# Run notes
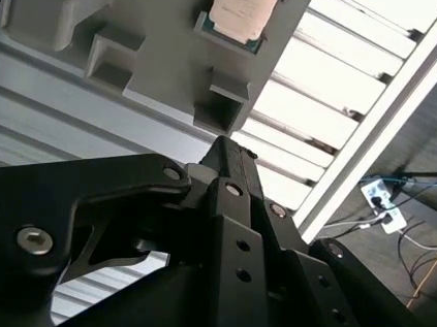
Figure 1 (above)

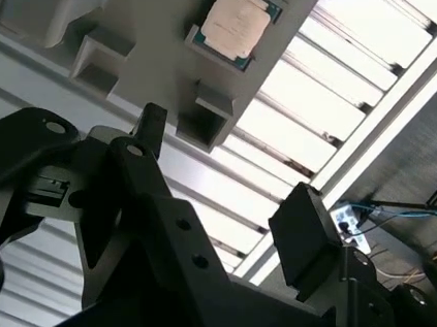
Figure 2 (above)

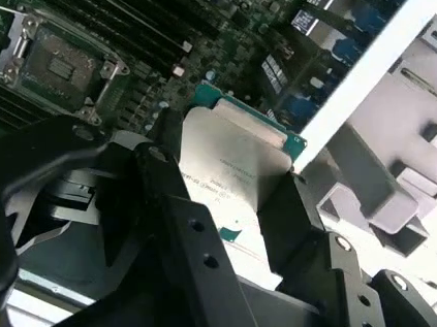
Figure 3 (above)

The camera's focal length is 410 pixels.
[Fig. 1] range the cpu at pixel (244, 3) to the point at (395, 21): 5.0 in
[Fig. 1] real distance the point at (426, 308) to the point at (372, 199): 26.5 in
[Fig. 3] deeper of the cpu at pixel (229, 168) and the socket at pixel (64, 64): the socket
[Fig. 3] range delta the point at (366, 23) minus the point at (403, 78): -5.1 in
